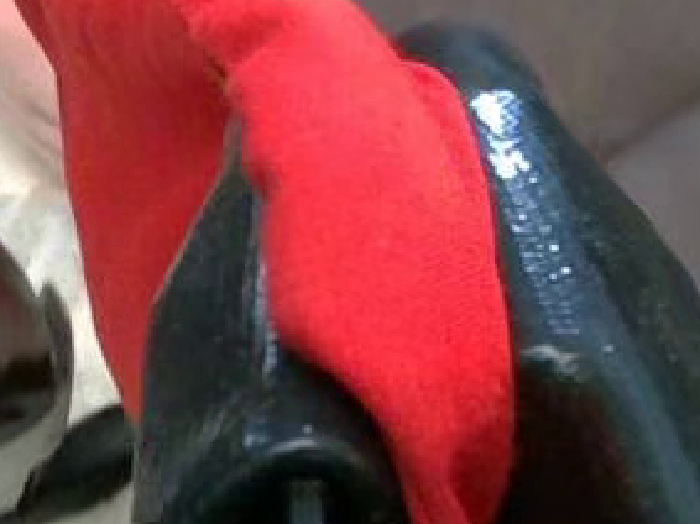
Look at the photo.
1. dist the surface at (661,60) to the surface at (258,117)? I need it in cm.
44.1 cm.
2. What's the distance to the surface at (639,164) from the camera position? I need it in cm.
45.4 cm.
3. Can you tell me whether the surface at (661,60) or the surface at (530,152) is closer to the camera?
The surface at (530,152).
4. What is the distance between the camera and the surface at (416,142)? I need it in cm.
6.3 cm.
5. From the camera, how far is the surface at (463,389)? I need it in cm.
6.0 cm.
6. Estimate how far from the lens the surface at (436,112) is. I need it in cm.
6.8 cm.
